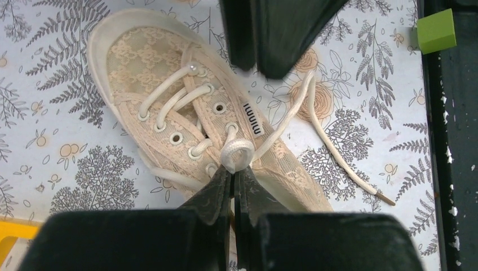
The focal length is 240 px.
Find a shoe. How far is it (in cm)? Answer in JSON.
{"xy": [173, 92], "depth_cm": 16.6}
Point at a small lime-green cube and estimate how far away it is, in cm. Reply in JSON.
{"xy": [435, 27], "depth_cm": 22.0}
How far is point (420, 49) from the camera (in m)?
0.231
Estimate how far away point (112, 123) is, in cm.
21.8
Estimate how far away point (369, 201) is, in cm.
20.8
